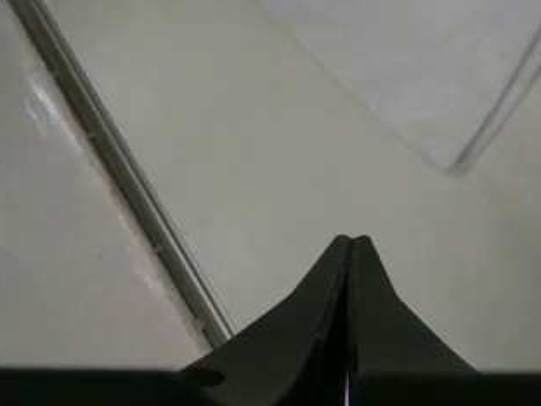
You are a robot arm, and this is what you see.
What is the Euclidean distance between point (70, 354) and point (63, 287)? Use cm. Digits only.
Answer:
5.9
Order point (519, 196) and point (23, 226) by distance to the camera: which is closest?
Answer:
point (519, 196)
Can you tell how far point (63, 287) is from the camera? Use cm. Digits only.
Answer:
55.7
Using depth, how far is point (519, 196) from point (52, 124)? Use cm. Digits only.
Answer:
34.9
Can you tell if point (304, 56) is more than 70 centimetres away from the camera? Write 1 for yes and 0 for no.
Answer:
0
Which is farther out, point (515, 335) or point (70, 354)?
Answer:
point (70, 354)
I want to know how far point (52, 124) is from the camera. Use cm. Digits only.
Answer:
51.2
dist point (23, 226) to point (304, 56)? Use cm. Digits only.
Answer:
32.4
